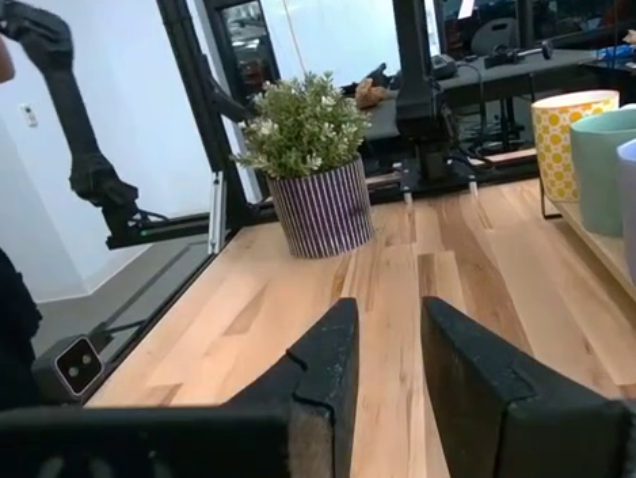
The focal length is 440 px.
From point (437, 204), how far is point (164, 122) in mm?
2562

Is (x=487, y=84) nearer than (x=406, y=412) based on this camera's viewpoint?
No

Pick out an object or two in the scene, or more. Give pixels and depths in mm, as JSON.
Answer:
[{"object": "striped pot", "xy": [320, 209], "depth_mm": 575}]

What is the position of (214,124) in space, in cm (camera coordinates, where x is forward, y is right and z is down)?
(76.0, -17.3, -19.4)

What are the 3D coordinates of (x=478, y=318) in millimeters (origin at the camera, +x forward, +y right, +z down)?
(393, 147, 73)

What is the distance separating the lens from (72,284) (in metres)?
2.64

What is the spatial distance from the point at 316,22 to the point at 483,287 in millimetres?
2723

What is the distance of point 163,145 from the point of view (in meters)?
2.92

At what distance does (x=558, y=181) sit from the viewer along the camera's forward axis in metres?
0.47

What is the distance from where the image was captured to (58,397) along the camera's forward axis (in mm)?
415

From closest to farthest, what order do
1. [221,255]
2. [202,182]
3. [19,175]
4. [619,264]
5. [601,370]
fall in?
[601,370] < [619,264] < [221,255] < [19,175] < [202,182]

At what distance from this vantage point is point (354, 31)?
2770 millimetres

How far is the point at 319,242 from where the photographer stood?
59.6 cm

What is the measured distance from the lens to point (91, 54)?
8.950 feet

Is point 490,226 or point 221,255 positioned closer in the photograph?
point 490,226

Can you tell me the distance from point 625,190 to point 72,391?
1.584ft

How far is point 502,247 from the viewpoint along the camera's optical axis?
1.651ft

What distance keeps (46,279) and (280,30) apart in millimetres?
2040
